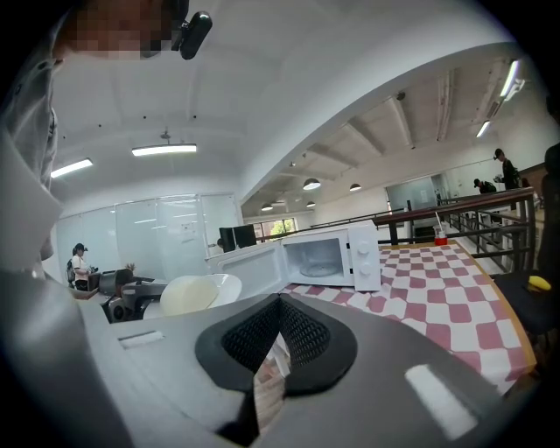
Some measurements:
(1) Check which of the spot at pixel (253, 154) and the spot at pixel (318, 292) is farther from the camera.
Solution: the spot at pixel (253, 154)
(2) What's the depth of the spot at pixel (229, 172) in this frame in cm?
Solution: 357 centimeters
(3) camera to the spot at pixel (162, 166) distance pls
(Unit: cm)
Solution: 258 centimeters
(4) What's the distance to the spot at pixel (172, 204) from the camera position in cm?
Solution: 275 centimeters
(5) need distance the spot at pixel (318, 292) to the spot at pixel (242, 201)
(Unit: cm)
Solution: 359 centimeters
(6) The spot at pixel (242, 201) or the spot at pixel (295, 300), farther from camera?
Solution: the spot at pixel (242, 201)
